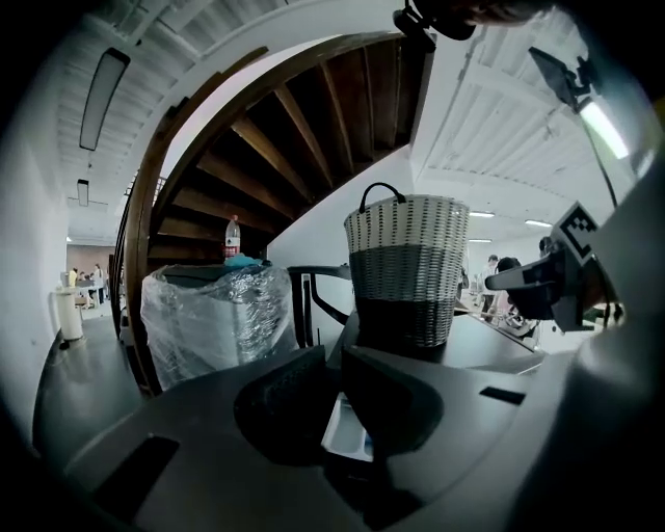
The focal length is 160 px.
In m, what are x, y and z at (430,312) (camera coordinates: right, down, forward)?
(0.276, 0.122, 0.387)

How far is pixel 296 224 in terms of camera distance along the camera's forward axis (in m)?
1.819

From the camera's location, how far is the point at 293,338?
2.537 feet

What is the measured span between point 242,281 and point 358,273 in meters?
0.381

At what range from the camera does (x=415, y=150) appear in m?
1.382

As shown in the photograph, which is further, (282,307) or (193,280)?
(282,307)

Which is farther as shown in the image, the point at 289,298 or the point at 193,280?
the point at 289,298

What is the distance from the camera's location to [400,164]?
1.517m

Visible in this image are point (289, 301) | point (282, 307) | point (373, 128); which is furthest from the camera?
point (373, 128)

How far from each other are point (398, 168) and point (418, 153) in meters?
0.314

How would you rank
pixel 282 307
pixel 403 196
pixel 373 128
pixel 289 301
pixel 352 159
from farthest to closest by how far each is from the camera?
pixel 352 159 > pixel 373 128 > pixel 289 301 > pixel 282 307 > pixel 403 196

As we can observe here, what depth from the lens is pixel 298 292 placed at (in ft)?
4.040

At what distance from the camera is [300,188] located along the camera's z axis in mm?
1394

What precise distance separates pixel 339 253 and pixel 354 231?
122.2 cm

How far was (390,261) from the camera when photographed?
41.6 centimetres

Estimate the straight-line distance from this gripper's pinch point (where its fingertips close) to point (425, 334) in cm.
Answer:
39.4

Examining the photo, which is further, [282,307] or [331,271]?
[331,271]

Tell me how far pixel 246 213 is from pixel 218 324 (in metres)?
1.226

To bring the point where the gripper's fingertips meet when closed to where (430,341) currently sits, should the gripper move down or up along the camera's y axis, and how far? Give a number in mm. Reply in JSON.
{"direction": "down", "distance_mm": 151}

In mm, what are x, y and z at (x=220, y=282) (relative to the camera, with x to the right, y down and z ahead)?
(-337, 41, 422)

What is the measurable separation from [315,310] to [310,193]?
48.47 inches

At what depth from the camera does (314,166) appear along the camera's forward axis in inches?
48.09

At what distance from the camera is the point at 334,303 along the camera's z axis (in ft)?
4.040

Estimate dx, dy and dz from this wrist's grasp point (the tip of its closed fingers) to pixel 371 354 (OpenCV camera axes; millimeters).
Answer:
(17, 0, -21)

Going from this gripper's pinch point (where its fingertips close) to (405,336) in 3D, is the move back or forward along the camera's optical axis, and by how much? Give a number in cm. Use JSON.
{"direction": "forward", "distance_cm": 28.9}

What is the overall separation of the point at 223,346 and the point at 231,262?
1.006 ft

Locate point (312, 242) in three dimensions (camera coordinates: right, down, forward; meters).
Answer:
(-0.221, -0.302, 1.796)
